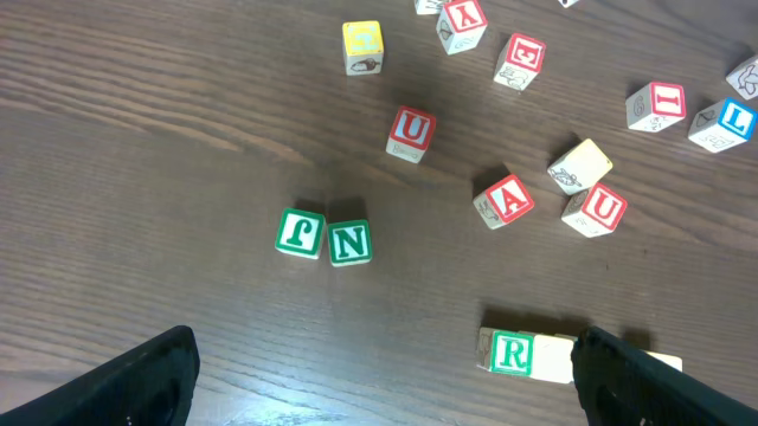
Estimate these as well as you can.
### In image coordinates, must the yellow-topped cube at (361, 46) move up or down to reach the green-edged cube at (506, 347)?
down

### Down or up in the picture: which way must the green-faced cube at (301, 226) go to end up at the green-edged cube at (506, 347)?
down

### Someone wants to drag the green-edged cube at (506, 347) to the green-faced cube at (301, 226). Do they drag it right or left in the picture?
left

